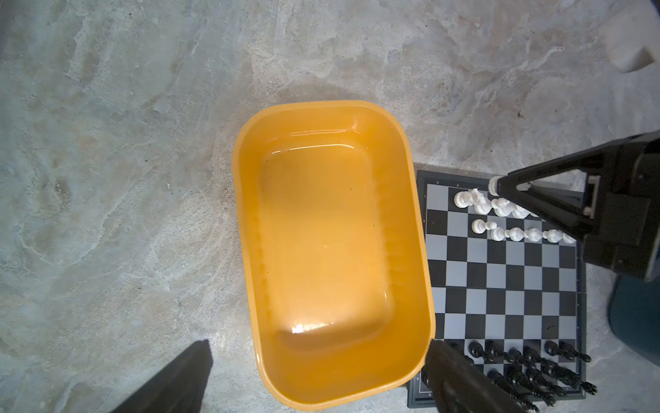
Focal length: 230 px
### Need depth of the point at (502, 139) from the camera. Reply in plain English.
The image puts the point at (502, 139) at a depth of 31.9 centimeters.

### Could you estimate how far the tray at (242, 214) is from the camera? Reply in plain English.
In camera coordinates, the tray at (242, 214) has a depth of 18.9 centimeters.

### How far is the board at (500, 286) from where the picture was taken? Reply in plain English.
From the lens, the board at (500, 286) is about 28.2 centimeters away.

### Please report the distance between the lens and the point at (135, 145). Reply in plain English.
Measured from the camera, the point at (135, 145) is 24.0 centimeters away.

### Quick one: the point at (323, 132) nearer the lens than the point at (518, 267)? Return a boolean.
True

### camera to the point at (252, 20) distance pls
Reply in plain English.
In this image, the depth of the point at (252, 20) is roughly 26.8 centimeters.

